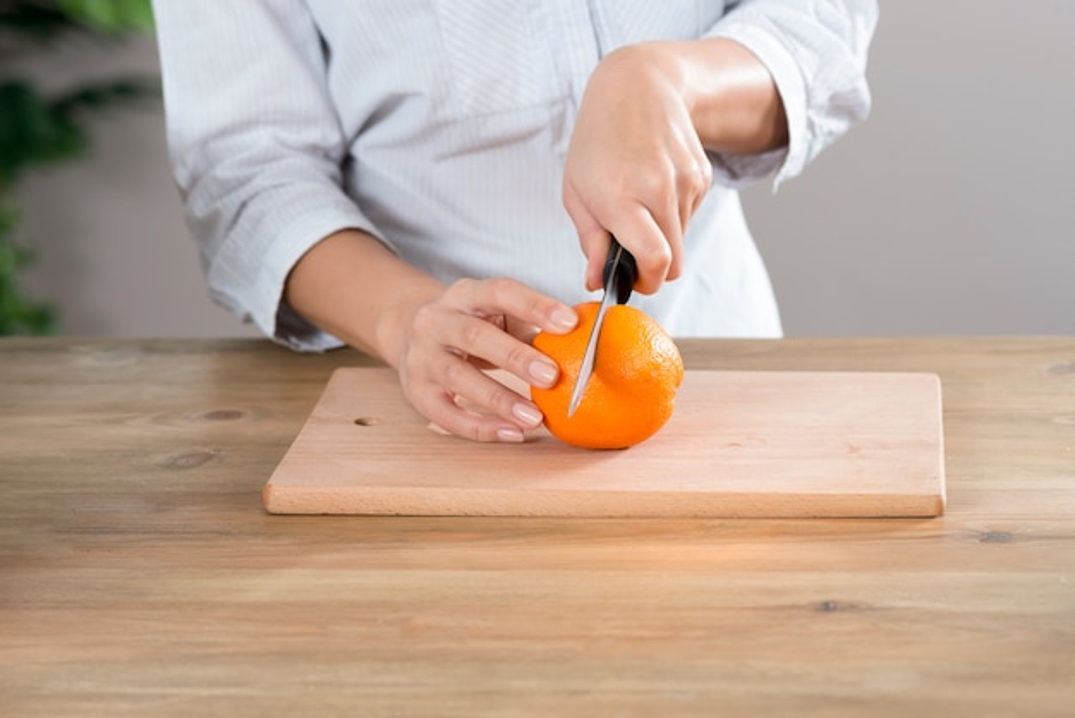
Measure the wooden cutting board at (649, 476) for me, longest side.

0.347 m

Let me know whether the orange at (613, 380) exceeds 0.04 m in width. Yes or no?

Yes

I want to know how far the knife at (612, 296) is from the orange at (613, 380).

0.054 m

